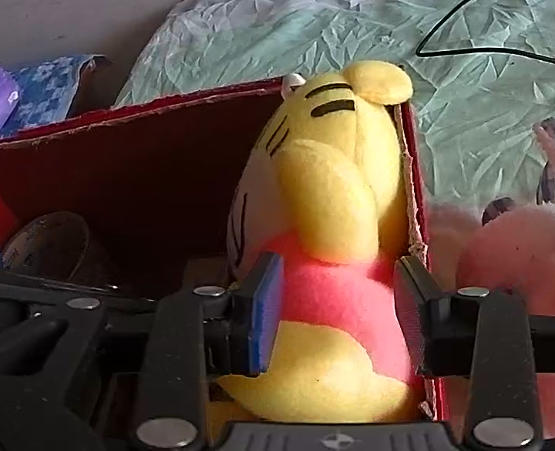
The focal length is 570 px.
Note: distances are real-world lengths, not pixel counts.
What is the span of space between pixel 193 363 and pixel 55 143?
0.285 m

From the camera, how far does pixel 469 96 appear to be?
42.1 cm

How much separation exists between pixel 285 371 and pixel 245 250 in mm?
81

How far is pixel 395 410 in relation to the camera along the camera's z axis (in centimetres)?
16.6

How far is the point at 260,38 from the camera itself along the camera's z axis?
555 millimetres

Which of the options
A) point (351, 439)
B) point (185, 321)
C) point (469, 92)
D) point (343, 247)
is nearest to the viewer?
point (351, 439)

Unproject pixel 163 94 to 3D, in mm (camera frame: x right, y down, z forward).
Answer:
(-112, -124, 541)

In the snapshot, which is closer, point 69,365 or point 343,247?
point 69,365

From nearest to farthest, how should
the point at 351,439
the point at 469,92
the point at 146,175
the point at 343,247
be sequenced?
1. the point at 351,439
2. the point at 343,247
3. the point at 146,175
4. the point at 469,92

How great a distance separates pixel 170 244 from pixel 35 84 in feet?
1.331

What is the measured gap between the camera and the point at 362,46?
1.649ft

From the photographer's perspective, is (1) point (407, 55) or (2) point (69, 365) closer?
(2) point (69, 365)

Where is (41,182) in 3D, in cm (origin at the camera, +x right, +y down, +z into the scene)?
(-15.5, -2.3, 35.4)

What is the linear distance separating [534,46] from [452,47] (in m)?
0.073

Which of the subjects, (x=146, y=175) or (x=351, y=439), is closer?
(x=351, y=439)

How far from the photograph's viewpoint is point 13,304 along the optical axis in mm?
151

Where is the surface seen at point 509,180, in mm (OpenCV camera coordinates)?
(154, -27, 361)

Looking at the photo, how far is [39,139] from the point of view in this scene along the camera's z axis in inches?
12.74

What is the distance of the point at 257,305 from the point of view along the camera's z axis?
0.348ft

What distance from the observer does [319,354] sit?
0.164 m

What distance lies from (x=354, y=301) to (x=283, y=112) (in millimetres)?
91

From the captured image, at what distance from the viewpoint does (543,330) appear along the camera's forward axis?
0.086 metres

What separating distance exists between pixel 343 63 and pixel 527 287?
1.025ft
